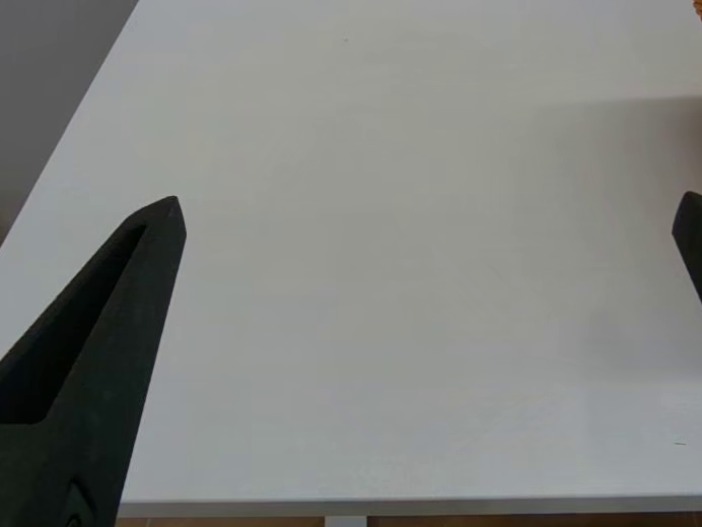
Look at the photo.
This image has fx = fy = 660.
camera depth of the spot at pixel column 261, row 353 (mm)	327
the spot at pixel column 528, row 510 depth (mm)	271
estimated depth of the spot at pixel column 527, row 232 (mm)	361
the spot at pixel column 606, row 114 z-depth (mm)	423
closer: the spot at pixel column 665, row 131 or the spot at pixel column 691, row 444	spot at pixel column 691, row 444
estimated 3D distance, the spot at pixel column 606, row 114 to the spot at pixel column 691, row 444 (mm)	234
the spot at pixel column 453, row 447 distance to camera (mm)	284
